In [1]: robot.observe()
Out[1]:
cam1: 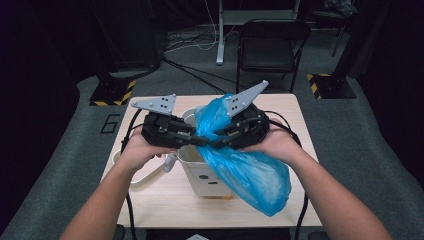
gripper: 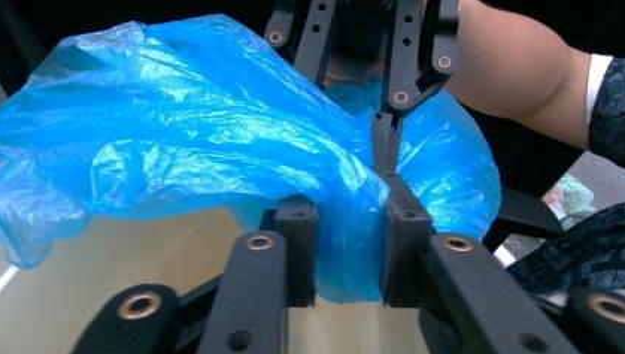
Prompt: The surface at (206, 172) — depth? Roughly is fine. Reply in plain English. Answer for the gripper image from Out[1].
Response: In camera coordinates, the surface at (206, 172) has a depth of 9 cm.

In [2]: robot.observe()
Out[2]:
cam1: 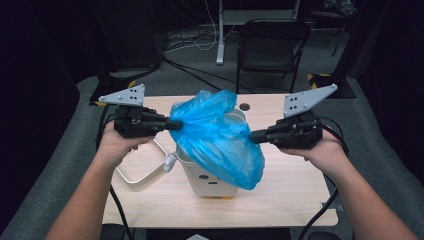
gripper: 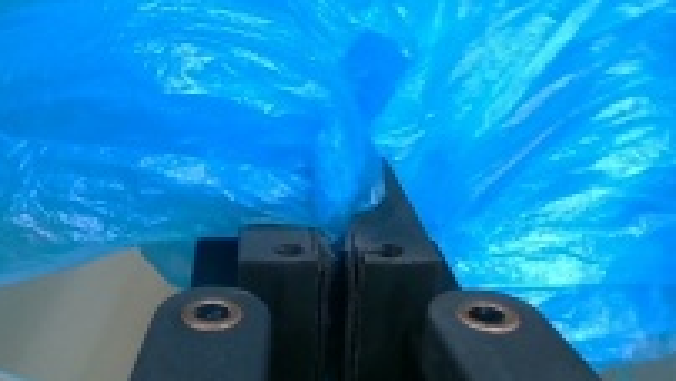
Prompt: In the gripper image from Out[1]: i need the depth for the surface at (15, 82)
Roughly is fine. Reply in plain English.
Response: The range from the camera to the surface at (15, 82) is 133 cm.

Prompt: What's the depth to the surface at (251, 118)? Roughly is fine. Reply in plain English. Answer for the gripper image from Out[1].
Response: The distance from the camera to the surface at (251, 118) is 10 cm.

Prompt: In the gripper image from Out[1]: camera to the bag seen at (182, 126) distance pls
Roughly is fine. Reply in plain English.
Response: The range from the camera to the bag seen at (182, 126) is 10 cm.

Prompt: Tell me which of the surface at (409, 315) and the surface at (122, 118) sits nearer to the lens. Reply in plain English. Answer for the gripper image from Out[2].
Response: In the depth comparison of the surface at (409, 315) and the surface at (122, 118), the closer one is the surface at (409, 315).

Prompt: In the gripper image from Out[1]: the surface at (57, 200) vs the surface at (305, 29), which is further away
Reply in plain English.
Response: For the surface at (57, 200) versus the surface at (305, 29), the deeper object is the surface at (305, 29).

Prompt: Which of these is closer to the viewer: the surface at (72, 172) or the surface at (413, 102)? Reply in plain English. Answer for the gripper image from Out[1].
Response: Comparing the surface at (72, 172) with the surface at (413, 102), the nearer to the camera is the surface at (72, 172).

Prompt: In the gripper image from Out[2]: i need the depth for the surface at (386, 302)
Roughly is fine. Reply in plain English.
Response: The camera is separated from the surface at (386, 302) by 9 cm.

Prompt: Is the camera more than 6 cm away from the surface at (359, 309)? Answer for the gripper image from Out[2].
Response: yes

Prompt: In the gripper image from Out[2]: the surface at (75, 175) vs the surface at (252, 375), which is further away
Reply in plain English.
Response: Between the surface at (75, 175) and the surface at (252, 375), the greater distance from the camera belongs to the surface at (75, 175).

